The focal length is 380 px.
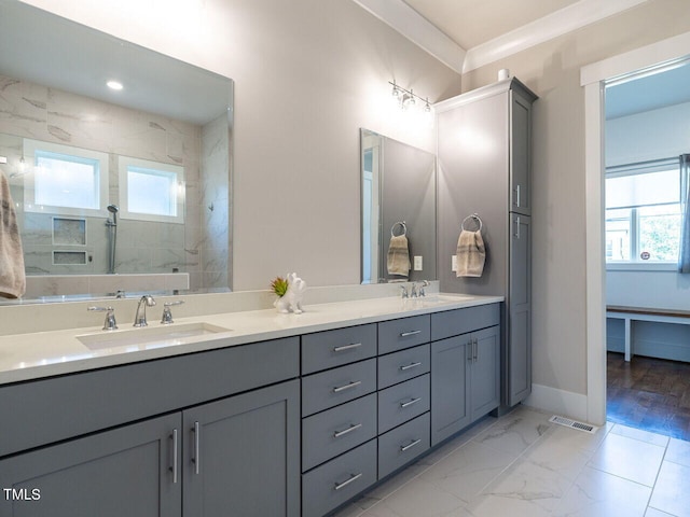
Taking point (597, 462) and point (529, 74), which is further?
point (529, 74)

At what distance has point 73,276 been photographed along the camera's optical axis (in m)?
1.37

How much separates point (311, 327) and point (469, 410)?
4.35ft

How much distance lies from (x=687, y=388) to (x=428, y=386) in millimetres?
2736

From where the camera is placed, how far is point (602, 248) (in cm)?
247

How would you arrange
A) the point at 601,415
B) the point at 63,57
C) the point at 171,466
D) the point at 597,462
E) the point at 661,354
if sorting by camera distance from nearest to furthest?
1. the point at 171,466
2. the point at 63,57
3. the point at 597,462
4. the point at 601,415
5. the point at 661,354

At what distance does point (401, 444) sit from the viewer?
1.77 meters

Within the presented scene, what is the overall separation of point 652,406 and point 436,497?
6.87 feet

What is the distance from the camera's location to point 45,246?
51.7 inches

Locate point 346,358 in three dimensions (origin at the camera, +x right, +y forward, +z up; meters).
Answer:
(0.01, 1.52, -0.40)

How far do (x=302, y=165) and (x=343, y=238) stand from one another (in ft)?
1.60

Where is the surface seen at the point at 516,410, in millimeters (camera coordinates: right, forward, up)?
(1219, 2703, -1081)

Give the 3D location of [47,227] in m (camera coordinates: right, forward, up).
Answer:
(-1.02, 1.31, 0.11)

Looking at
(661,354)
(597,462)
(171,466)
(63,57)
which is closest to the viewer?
(171,466)

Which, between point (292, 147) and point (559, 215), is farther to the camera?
point (559, 215)

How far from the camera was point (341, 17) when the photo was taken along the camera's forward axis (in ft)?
7.35

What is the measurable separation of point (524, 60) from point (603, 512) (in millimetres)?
2839

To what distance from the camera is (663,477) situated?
186cm

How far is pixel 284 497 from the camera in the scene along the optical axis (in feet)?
4.29

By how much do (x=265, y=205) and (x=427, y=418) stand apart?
1.34m

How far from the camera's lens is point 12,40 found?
49.7 inches

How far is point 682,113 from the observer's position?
3867 millimetres

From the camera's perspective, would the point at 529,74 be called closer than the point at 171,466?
No
